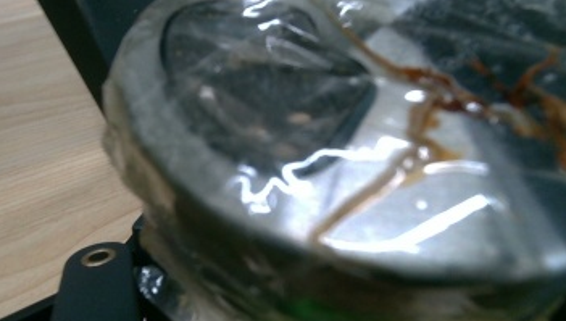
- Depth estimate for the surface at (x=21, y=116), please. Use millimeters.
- roughly 191 mm
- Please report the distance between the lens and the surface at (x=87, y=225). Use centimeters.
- roughly 14.7 cm
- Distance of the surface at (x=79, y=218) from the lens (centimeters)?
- roughly 14.9 cm
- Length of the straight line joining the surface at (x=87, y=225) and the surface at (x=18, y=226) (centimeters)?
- roughly 3.0 cm
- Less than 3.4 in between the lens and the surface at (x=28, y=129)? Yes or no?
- no
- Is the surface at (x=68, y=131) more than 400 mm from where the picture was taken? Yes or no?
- no
